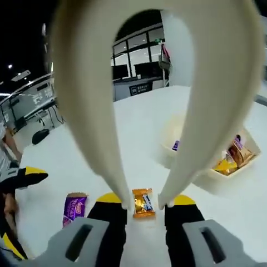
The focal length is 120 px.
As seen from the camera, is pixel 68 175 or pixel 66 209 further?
pixel 68 175

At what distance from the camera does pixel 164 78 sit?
2.347 metres

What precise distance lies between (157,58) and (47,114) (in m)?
3.642

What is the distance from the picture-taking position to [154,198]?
0.459 feet

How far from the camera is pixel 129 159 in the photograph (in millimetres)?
220

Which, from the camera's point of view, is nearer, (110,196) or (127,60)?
(110,196)

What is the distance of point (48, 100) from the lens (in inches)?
21.31

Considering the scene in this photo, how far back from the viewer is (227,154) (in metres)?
0.128

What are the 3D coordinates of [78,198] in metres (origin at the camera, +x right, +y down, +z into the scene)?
(-0.083, 0.093, 0.139)

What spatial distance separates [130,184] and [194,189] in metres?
0.096

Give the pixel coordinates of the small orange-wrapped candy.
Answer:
[143,202]

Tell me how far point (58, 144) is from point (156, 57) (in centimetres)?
354.7

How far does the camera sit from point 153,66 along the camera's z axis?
2.447 meters

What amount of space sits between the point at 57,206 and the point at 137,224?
0.449 feet

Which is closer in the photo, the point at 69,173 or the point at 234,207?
the point at 234,207

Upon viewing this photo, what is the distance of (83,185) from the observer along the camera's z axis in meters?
0.174

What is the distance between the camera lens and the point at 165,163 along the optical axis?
0.635ft

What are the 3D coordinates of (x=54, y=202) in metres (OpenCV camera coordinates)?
(-0.142, 0.116, 0.143)
